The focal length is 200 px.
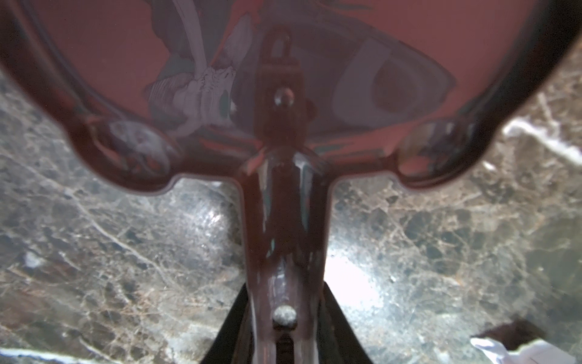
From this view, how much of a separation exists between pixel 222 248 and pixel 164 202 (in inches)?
1.18

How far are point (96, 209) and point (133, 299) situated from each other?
4.5 cm

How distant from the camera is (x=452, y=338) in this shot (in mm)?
111

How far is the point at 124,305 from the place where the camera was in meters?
0.098

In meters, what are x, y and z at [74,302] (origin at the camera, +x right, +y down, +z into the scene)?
(-0.100, 0.056, 0.097)

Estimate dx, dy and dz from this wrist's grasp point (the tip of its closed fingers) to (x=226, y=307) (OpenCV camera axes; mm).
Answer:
(-28, 9, 6)

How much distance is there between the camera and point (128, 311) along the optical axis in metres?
0.100

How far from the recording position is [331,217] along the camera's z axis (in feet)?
0.282

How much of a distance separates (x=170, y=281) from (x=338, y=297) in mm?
80

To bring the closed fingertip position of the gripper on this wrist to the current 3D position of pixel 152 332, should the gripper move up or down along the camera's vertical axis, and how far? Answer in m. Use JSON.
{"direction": "down", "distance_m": 0.024}

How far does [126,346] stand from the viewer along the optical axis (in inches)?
4.20

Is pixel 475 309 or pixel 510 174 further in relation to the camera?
pixel 475 309

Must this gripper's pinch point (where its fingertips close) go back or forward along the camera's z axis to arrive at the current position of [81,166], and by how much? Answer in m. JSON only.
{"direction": "back", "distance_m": 0.017}

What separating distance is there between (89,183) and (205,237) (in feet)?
0.156

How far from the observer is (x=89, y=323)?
0.333ft

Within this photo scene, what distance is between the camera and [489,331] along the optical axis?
11.0cm

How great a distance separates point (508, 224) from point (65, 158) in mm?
183

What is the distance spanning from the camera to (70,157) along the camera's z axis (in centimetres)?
7.6

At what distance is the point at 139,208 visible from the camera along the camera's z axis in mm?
83

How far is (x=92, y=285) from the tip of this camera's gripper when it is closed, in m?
0.088

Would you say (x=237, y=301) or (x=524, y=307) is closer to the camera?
(x=237, y=301)

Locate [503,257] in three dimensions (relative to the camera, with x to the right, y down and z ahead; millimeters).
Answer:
(102, 35, 95)

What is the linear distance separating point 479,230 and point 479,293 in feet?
0.116

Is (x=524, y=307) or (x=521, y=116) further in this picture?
(x=524, y=307)

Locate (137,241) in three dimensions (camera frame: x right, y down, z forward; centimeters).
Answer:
(-6.3, 2.6, 8.8)
